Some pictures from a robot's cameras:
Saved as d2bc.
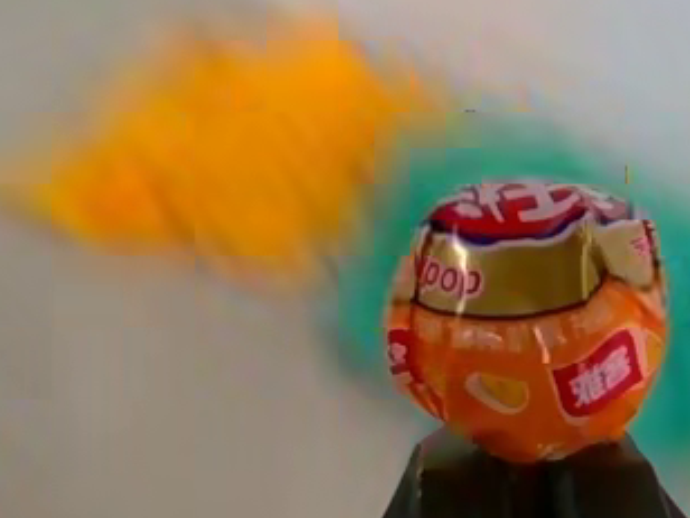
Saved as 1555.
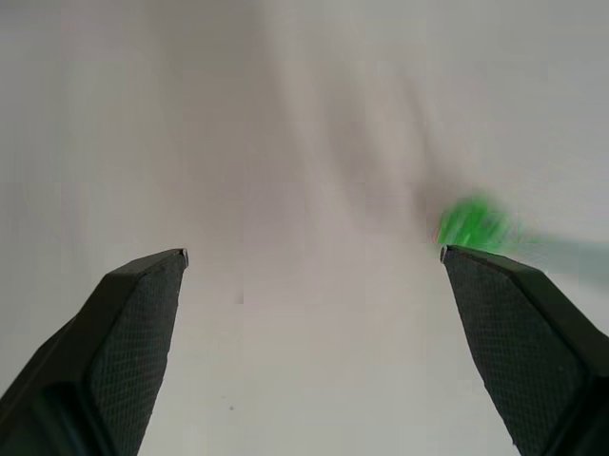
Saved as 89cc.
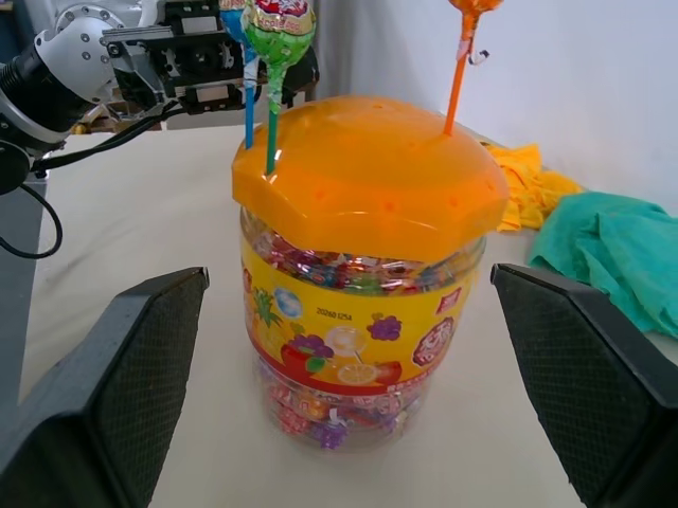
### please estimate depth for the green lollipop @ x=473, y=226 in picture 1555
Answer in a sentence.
The camera is separated from the green lollipop @ x=473, y=226 in picture 1555 by 158 millimeters.

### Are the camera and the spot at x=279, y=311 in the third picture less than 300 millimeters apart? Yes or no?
Yes

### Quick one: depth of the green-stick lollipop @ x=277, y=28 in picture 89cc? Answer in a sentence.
Measured from the camera, the green-stick lollipop @ x=277, y=28 in picture 89cc is 147 millimeters away.

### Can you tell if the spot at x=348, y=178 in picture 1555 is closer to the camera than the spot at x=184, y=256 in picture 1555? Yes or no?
No

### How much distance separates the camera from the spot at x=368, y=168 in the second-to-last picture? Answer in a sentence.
The distance from the camera to the spot at x=368, y=168 in the second-to-last picture comes out to 177 millimeters.

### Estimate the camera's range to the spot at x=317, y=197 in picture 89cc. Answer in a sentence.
The camera sees the spot at x=317, y=197 in picture 89cc at a depth of 157 millimeters.

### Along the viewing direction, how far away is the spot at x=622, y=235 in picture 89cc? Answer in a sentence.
The spot at x=622, y=235 in picture 89cc is at a depth of 433 millimeters.

